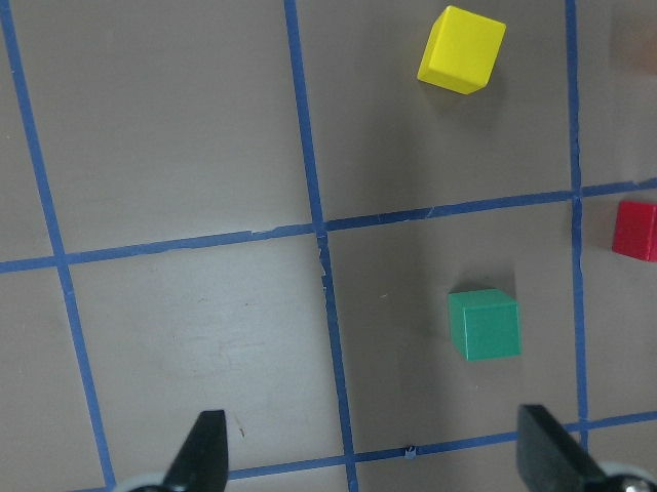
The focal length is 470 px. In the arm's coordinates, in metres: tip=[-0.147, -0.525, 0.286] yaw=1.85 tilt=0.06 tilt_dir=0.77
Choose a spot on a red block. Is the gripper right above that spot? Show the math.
Red block: pixel (634, 238)
Where the gripper would land: (335, 258)
Gap right in the picture ≈ 0.270 m
Gap up in the picture ≈ 0.018 m
Picture right, in the arm's axes = (cos(yaw), sin(yaw)) = (cos(1.85), sin(1.85)) = (-0.276, 0.961)
Picture up, in the arm's axes = (-sin(yaw), cos(yaw)) = (-0.961, -0.276)
Move = gap right × picture right + gap up × picture up = 0.270 × (-0.276, 0.961) + 0.018 × (-0.961, -0.276) = (-0.092, 0.255) m
Target = tip + move = (-0.147, -0.525) + (-0.092, 0.255) = (-0.239, -0.270) m
Length of the move = √((-0.092)² + 0.255²) = 0.271 m
Lined up (within 0.02 m)? 0.271 ≥ 0.02, so no
